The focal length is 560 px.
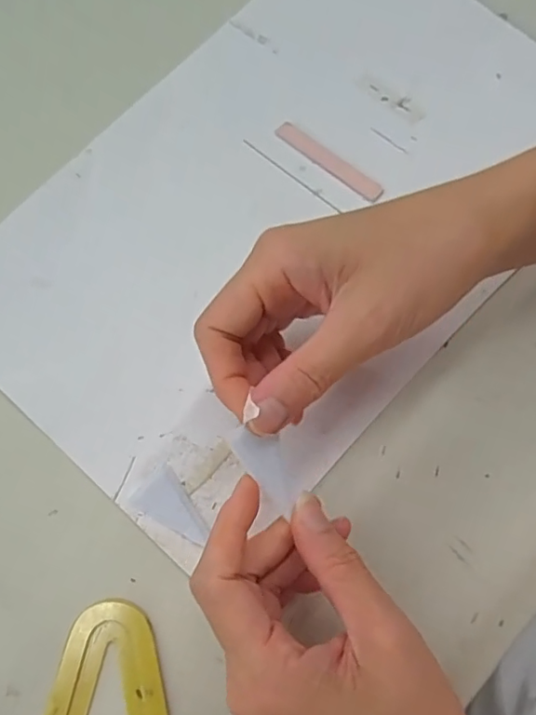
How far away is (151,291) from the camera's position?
0.322 meters

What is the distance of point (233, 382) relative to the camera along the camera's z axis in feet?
0.769

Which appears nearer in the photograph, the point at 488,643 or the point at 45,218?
the point at 488,643

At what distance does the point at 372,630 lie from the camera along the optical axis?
19.3 cm

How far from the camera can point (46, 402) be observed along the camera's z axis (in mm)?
293

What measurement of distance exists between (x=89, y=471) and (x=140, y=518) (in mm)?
37

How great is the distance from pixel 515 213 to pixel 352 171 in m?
0.139

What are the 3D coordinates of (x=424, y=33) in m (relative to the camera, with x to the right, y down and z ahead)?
(0.092, -0.189, 0.384)

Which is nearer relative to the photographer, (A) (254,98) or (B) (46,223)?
(B) (46,223)

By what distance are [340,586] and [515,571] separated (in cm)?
11.1

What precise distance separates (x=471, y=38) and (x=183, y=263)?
220mm

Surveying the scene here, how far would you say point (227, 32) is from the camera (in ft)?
1.279

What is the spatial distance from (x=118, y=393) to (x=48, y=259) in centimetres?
9.2

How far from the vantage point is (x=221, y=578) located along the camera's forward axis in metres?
0.192

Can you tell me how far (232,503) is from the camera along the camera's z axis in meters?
0.214

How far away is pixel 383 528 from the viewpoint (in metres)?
0.275

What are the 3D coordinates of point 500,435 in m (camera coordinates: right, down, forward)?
(0.117, 0.042, 0.295)

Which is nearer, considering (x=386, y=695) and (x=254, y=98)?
(x=386, y=695)

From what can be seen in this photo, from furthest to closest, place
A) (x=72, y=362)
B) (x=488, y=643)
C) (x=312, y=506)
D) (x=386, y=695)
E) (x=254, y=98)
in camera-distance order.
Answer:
(x=254, y=98)
(x=72, y=362)
(x=488, y=643)
(x=312, y=506)
(x=386, y=695)

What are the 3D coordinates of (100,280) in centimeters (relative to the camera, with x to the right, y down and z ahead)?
(-9.6, -4.1, 32.4)

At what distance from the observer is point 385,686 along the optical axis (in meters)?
0.183

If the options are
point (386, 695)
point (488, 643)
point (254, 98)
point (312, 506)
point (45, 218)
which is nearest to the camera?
point (386, 695)

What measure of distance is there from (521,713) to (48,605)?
0.258 m
